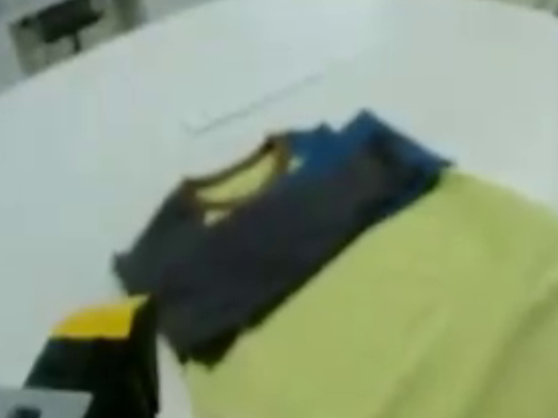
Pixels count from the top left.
What's the depth to the spot at pixel <122, 23> in cm? Round it. -> 269 cm
What's the camera's distance to the spot at pixel <376, 293> in cm? Round it. -> 34 cm
Which has the lower depth value, the spot at pixel <412, 106> or the spot at pixel <173, 262>? -> The spot at pixel <173, 262>
How much farther from the camera is the spot at pixel <41, 141> than the spot at pixel <380, 352> in cm? Round it. -> 35 cm
What's the distance to the spot at pixel <490, 335> from the camera position in cm? Round it. -> 28 cm
